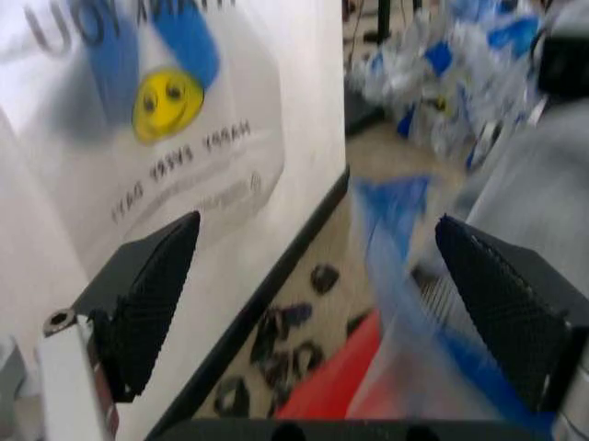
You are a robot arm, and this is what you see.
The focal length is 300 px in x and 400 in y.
Depth comparison between the point at (179, 177) and the point at (297, 196): which is farther? Format: JSON
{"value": "point at (297, 196)"}
Which is at a greater distance from the camera, the point at (24, 176) or the point at (148, 152)? Format: JSON
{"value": "point at (148, 152)"}
Please estimate how far the point at (135, 150) lies from the point at (24, 176). Use centimetres. Format: JSON
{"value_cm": 10}
farther from camera: the point at (135, 150) than the point at (274, 214)? Format: JSON
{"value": false}
From the camera, how far is the point at (238, 143)? Use centimetres. Format: JSON
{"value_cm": 43}
Measure the straight-line distance from the point at (179, 177) to the point at (274, 214). Use centimetres. Format: JSON
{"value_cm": 23}
Quick check: how far is the point at (297, 196) from the point at (148, 152)? Use centimetres. Format: JSON
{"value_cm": 35}
